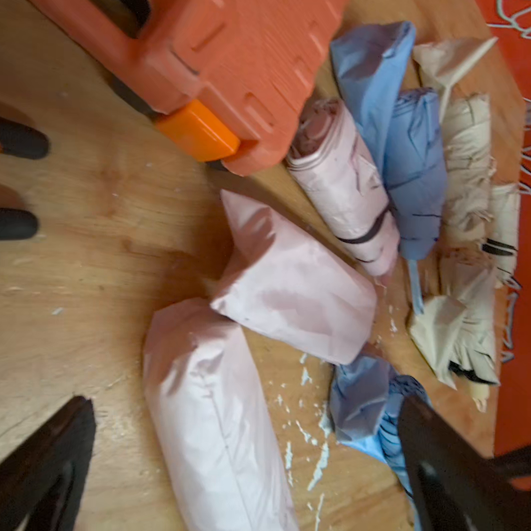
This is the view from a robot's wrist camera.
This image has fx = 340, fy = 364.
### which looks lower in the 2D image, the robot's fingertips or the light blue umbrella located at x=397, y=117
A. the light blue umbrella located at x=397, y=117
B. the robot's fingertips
B

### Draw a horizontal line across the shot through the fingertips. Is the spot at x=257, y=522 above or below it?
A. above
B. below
B

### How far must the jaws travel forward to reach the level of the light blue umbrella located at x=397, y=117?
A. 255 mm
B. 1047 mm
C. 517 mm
A

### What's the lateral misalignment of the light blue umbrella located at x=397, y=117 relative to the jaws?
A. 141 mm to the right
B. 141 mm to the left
A

